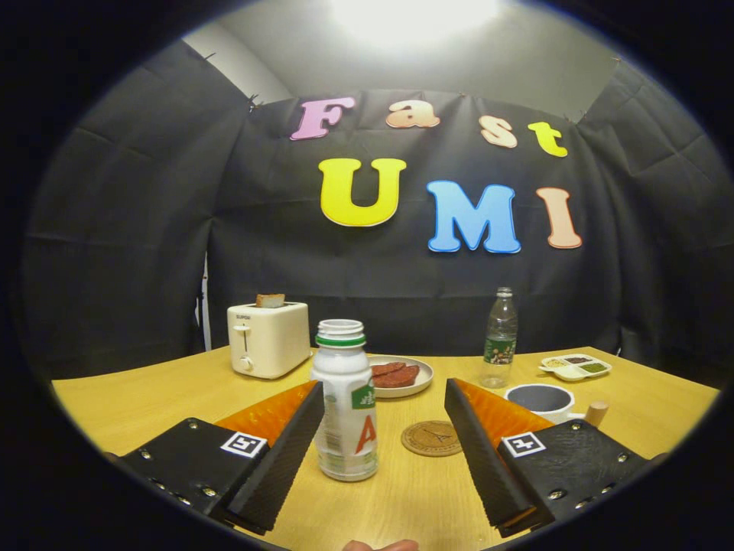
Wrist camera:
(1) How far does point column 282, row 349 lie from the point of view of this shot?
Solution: ~44.5 cm
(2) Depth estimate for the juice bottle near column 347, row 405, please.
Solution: ~15.1 cm
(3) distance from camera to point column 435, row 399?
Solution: ~33.7 cm
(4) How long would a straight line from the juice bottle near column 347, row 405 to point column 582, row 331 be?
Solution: ~103.5 cm
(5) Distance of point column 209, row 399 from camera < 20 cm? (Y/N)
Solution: N
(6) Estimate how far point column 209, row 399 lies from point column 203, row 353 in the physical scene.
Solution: ~31.8 cm
